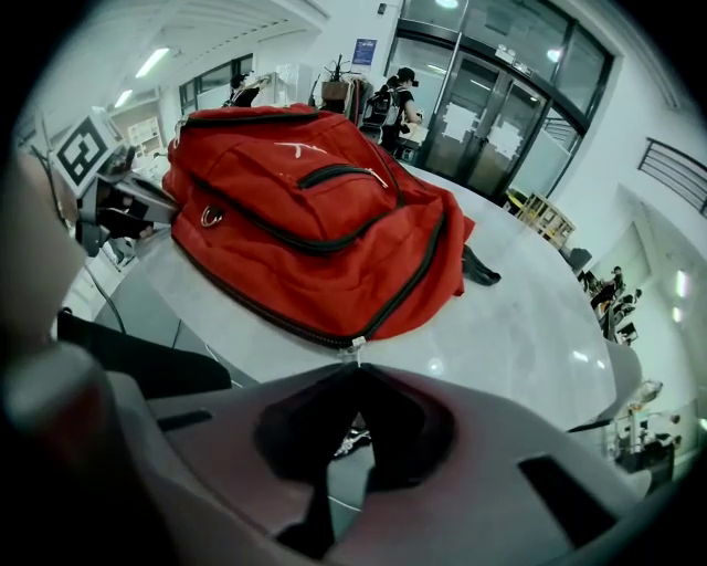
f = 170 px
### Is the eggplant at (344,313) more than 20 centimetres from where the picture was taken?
Eggplant not found.

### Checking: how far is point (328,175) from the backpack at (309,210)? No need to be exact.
5 centimetres.

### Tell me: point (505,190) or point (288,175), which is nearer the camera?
Point (288,175).

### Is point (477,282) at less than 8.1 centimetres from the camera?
No.

